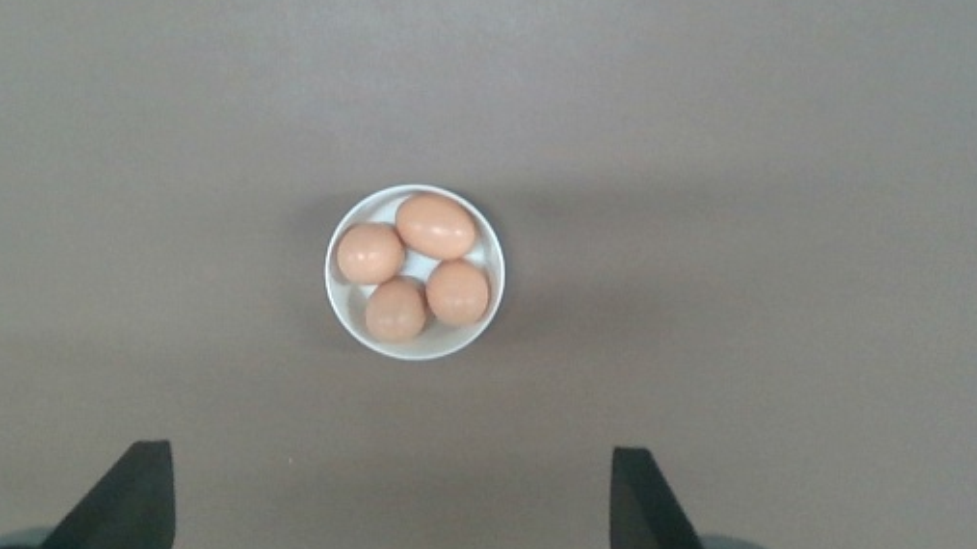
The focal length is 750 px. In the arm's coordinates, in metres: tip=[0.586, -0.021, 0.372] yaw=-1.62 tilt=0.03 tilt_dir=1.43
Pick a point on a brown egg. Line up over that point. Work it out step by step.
Brown egg: pixel (436, 228)
Where the gripper would land: (442, 227)
Gap right in the image ≈ -0.004 m
Gap up in the image ≈ -0.001 m
Image right, in the arm's axes = (cos(yaw), sin(yaw)) = (cos(-1.62), sin(-1.62)) = (-0.049, -0.999)
Image up, in the arm's axes = (-sin(yaw), cos(yaw)) = (0.999, -0.049)
Move = gap right × image right + gap up × image up = -0.004 × (-0.049, -0.999) + (-0.001) × (0.999, -0.049) = (-0.001, 0.004) m
Target = tip + move = (0.586, -0.021) + (-0.001, 0.004) = (0.585, -0.017) m
Length of the move = √((-0.001)² + 0.004²) = 0.004 m
Lined up to begin with (within 0.02 m)? 0.004 < 0.02, so yes
